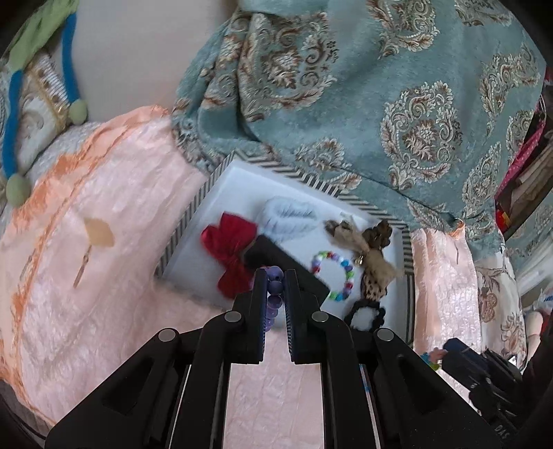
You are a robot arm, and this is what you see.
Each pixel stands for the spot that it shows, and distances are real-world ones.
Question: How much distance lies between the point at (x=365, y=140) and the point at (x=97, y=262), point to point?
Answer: Straight line: 0.466 metres.

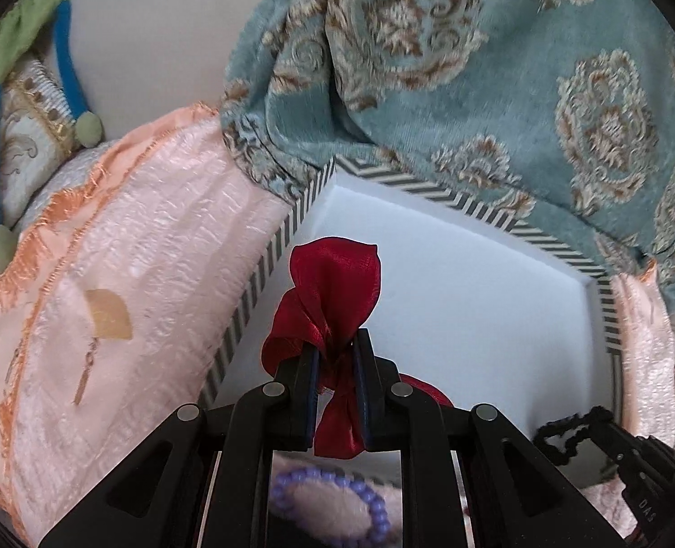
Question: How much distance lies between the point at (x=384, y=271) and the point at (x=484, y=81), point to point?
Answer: Straight line: 0.232 metres.

